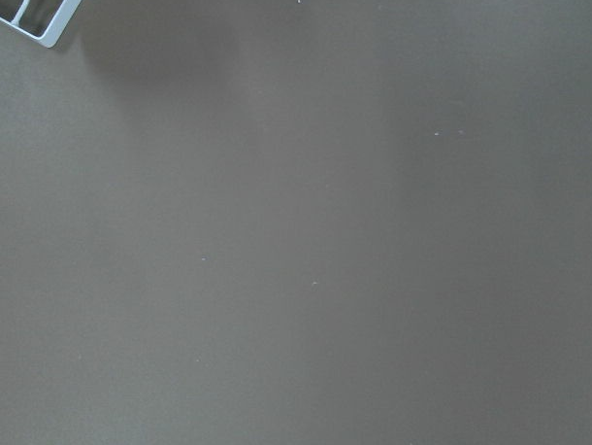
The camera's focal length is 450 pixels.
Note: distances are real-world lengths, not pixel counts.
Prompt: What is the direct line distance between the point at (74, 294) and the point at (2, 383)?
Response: roughly 8.1 cm

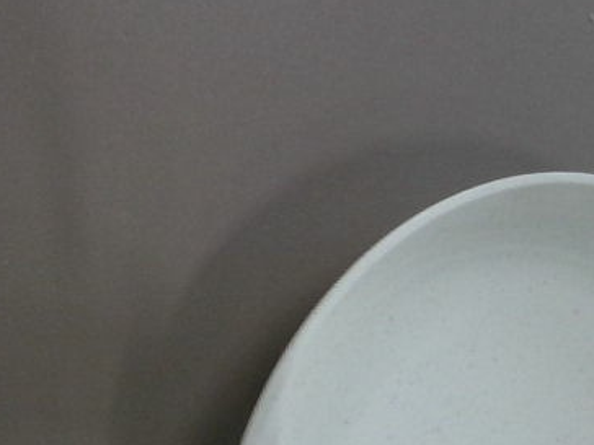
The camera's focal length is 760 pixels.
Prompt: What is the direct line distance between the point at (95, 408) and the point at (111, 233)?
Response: roughly 4.2 cm

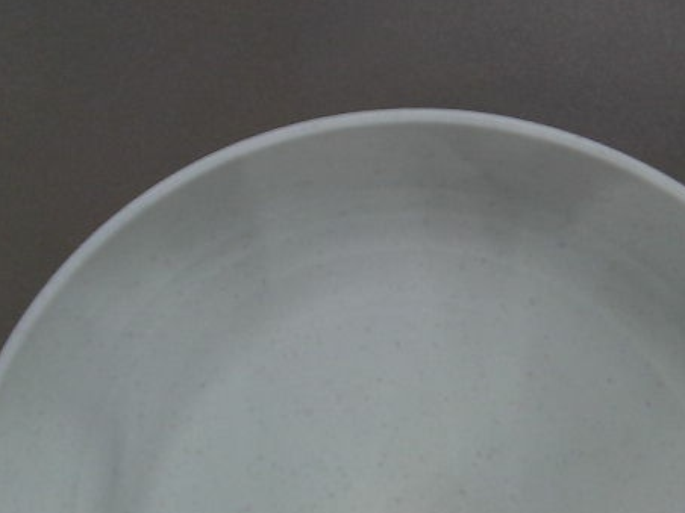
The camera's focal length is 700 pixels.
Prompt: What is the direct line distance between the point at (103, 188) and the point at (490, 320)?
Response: roughly 10.2 cm

